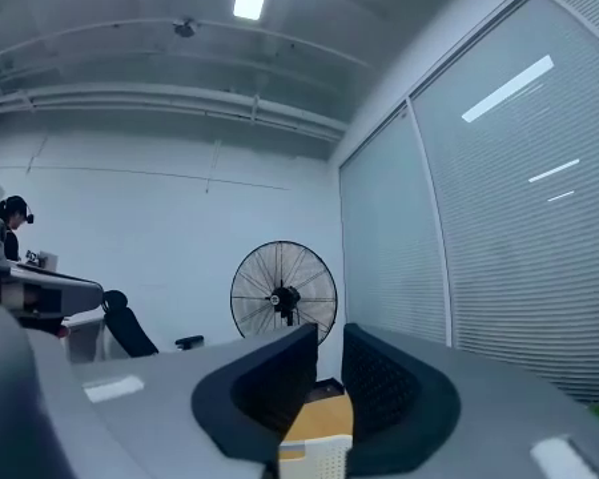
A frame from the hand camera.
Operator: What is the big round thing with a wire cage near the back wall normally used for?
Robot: It is a fan, normally used to move air and cool a room.
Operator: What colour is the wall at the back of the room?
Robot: The back wall is white, with a slightly bluish tint.
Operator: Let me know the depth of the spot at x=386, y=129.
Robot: 4.2 ft
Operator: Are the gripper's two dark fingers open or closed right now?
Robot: The gripper is open, with a gap between its two fingers.
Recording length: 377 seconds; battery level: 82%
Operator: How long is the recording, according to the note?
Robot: 377 seconds
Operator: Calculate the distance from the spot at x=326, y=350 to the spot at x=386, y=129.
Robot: 6.3 ft
